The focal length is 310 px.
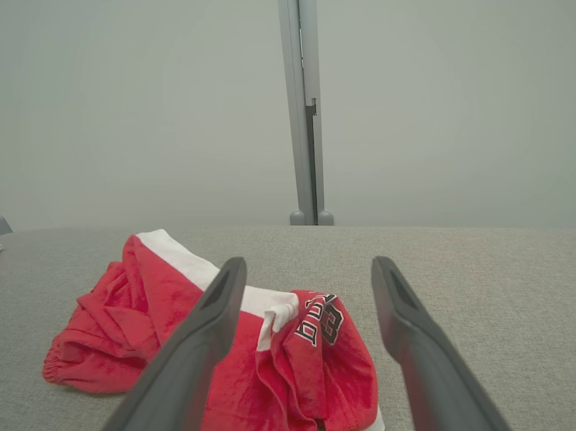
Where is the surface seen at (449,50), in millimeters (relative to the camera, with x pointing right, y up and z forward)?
(302, 310, 586)

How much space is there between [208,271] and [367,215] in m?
0.60

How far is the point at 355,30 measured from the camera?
60.7 cm

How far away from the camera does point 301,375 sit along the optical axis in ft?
0.56

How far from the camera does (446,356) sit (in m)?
0.07

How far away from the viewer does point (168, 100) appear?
0.74 meters

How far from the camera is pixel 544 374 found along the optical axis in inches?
8.05

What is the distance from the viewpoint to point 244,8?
63.2cm

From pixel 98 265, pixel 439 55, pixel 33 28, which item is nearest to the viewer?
pixel 98 265

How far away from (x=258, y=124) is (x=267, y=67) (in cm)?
11.8

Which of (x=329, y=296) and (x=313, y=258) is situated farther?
(x=313, y=258)

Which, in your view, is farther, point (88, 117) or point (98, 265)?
point (88, 117)

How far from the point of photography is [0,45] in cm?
75.5

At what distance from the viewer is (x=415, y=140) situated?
66.9 cm

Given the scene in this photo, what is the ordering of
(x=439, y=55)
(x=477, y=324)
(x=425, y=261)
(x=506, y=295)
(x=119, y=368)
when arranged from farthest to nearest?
(x=439, y=55)
(x=425, y=261)
(x=506, y=295)
(x=477, y=324)
(x=119, y=368)

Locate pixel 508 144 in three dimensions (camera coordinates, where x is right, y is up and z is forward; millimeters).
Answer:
(458, 148, 631)

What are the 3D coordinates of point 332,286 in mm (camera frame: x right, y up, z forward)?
(46, -74, 314)

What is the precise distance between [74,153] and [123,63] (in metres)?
0.29

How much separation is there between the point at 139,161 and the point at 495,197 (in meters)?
0.87

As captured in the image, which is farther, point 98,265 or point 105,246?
point 105,246

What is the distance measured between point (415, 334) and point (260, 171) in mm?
724

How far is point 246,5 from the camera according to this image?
628mm

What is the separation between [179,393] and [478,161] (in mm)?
753
